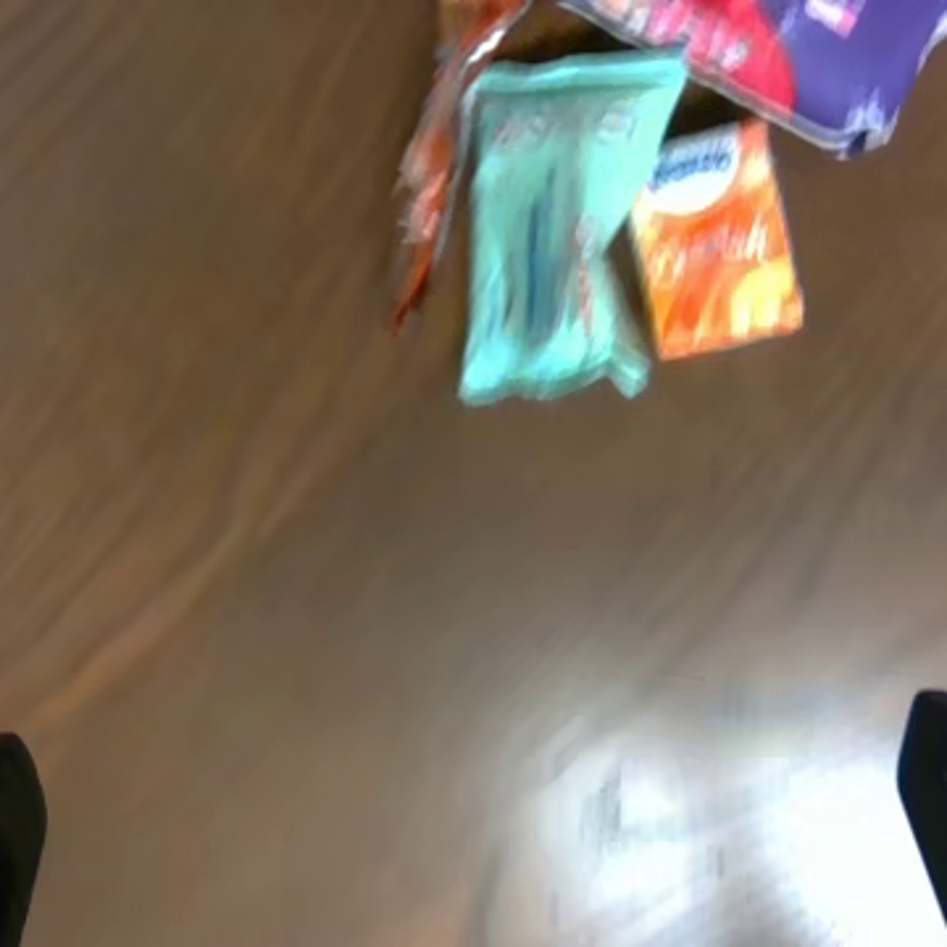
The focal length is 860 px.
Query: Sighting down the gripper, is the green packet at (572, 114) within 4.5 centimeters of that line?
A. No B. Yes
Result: A
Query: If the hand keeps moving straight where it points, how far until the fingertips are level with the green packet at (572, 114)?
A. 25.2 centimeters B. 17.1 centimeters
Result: A
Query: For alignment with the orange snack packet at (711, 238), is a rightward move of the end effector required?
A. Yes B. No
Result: A
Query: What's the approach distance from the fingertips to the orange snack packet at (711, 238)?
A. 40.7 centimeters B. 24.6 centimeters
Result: B
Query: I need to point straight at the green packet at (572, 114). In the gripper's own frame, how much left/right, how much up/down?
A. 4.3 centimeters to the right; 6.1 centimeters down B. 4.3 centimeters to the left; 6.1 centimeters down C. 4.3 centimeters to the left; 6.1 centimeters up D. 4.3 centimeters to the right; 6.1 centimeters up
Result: D
